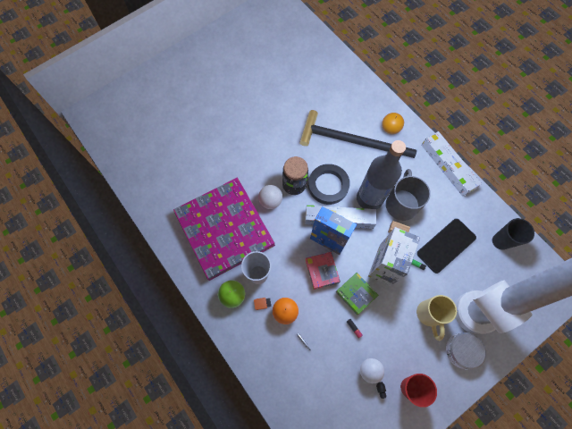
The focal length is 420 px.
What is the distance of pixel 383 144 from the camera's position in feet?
4.011

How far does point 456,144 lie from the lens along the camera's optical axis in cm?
218.8

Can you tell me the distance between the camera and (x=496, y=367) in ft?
3.456

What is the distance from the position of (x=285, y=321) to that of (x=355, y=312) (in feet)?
0.606

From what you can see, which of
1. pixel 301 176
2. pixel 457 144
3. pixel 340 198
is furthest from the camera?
pixel 457 144

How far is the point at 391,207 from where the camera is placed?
1.145 m

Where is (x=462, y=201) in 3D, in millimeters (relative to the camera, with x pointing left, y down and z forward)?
(-490, -36, 1195)

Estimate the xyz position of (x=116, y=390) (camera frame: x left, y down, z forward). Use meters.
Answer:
(0.731, 0.758, 1.775)

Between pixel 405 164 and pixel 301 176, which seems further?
pixel 405 164

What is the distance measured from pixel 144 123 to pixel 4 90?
385 millimetres

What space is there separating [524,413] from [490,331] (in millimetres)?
1028

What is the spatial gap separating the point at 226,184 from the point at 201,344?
0.471m

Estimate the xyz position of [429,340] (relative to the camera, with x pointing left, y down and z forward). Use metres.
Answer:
(-0.358, 0.315, 1.072)

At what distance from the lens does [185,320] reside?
4.020 ft

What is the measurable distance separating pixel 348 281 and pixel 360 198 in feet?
0.746

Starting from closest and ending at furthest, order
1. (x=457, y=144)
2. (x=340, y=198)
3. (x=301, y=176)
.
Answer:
1. (x=301, y=176)
2. (x=340, y=198)
3. (x=457, y=144)

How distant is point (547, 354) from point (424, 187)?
4.104 feet

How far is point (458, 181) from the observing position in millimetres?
1179

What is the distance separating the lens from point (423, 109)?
7.393ft

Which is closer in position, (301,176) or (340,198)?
(301,176)

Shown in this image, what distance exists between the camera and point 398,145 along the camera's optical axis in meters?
0.912

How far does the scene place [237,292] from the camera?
3.416ft
